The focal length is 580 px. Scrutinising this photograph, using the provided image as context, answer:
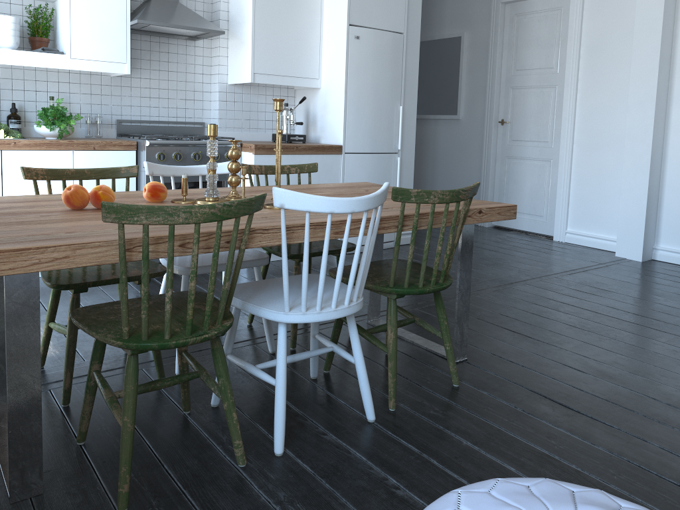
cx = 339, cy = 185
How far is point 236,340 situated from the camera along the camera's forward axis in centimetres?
276

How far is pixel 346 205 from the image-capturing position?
1773 millimetres

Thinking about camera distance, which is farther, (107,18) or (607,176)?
(607,176)

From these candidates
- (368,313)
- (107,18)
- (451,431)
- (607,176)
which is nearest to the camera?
(451,431)

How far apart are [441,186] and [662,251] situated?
253cm

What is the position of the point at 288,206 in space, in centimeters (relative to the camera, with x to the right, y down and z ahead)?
(-15, 6, 173)

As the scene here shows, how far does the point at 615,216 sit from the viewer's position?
518cm

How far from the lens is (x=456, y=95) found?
6.57 meters

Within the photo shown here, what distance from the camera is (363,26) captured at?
4634 millimetres

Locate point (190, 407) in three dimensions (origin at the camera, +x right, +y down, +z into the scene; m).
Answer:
(-0.53, 0.78, 2.07)

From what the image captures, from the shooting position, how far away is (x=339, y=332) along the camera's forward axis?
2417 millimetres

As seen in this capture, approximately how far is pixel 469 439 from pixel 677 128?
3842mm

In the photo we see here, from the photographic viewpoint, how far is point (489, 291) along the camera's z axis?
3.75 meters

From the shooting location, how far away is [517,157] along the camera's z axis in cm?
604

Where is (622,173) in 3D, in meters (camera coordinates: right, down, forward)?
(2.37, -0.10, 4.91)

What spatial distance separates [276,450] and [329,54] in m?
3.44

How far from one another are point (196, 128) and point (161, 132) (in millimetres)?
292

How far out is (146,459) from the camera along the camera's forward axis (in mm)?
1777

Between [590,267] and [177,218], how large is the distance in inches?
154

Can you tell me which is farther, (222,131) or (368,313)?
(222,131)

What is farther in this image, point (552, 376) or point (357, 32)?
point (357, 32)

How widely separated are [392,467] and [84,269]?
4.44 ft

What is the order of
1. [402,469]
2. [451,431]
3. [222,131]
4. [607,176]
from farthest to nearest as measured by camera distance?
[607,176]
[222,131]
[451,431]
[402,469]
